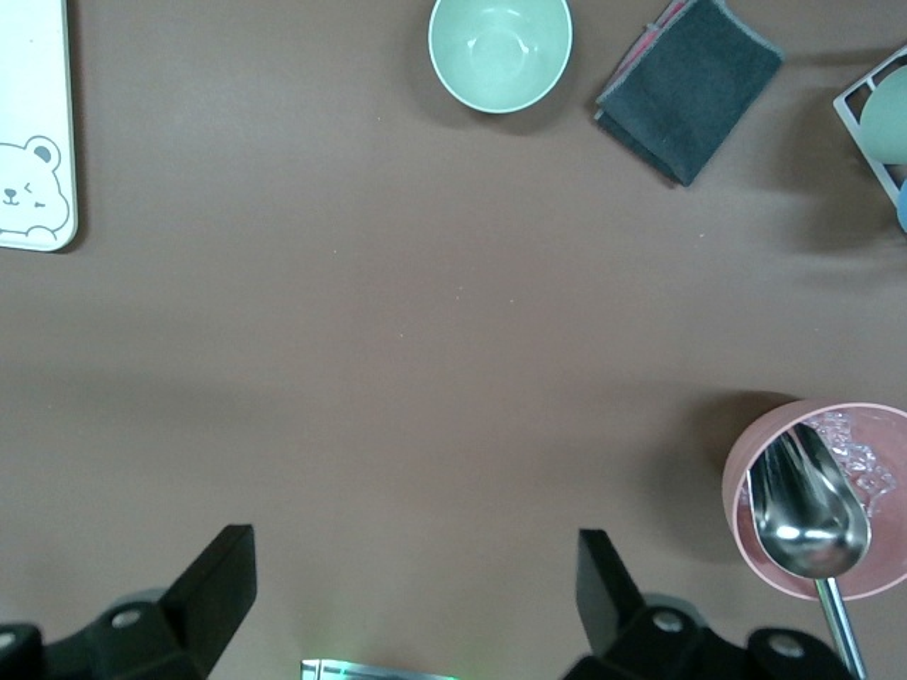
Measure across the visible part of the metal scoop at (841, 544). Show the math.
Real size ≈ 7.8 cm
Edges: (794, 573), (869, 528)
Apparent size = √((869 − 794)² + (573 − 528)²) = 87 px
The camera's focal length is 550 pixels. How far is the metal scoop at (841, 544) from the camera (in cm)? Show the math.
Distance = focal length × real size ÷ apparent size = 550 × 7.8 ÷ 87 = 49.3 cm
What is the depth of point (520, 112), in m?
0.515
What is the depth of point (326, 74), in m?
0.514
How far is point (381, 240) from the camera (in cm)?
54.4
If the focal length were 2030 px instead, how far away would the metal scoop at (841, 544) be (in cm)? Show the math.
Distance = focal length × real size ÷ apparent size = 2030 × 7.8 ÷ 87 = 182.0 cm
